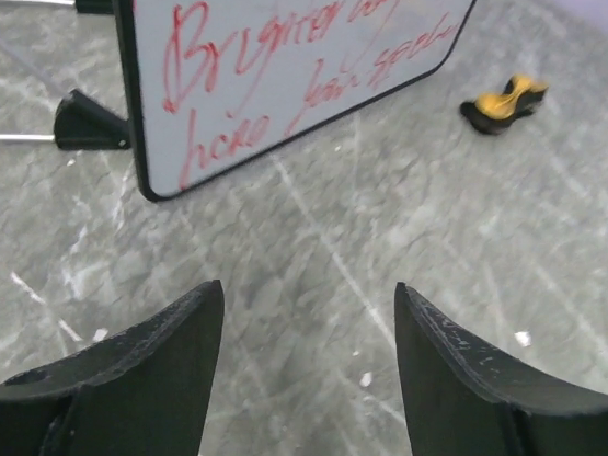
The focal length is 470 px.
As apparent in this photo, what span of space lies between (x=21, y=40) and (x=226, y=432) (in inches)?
12.88

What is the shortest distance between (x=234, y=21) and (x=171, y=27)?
3.5 cm

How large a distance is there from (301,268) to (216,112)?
0.337 ft

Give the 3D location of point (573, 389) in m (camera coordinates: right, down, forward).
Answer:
(0.042, 0.025, 0.070)

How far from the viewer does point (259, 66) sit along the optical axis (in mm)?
261

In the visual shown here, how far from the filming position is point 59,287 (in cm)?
26.1

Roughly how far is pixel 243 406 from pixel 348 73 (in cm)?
22.6

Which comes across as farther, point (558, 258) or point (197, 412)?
point (558, 258)

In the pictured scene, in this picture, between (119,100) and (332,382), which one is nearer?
(332,382)

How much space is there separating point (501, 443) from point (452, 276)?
258mm

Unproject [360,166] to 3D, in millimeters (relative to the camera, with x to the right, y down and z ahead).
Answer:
(42, -45, 347)

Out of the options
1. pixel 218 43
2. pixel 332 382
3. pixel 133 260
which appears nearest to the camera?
pixel 218 43

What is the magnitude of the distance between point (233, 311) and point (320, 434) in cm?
8.1

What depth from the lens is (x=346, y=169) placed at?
34.2 centimetres

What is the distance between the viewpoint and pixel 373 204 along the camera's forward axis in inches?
12.88

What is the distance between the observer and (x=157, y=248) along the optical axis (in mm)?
283

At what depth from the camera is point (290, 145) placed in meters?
0.347

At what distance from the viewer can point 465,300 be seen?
29.3 centimetres

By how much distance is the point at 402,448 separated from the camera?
238 millimetres

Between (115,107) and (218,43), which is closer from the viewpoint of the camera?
(218,43)

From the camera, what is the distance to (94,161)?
0.313m

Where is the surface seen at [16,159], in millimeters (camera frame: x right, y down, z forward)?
(-179, -43, 304)

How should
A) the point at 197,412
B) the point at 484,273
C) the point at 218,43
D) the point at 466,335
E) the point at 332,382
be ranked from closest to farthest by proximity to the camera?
1. the point at 466,335
2. the point at 197,412
3. the point at 218,43
4. the point at 332,382
5. the point at 484,273
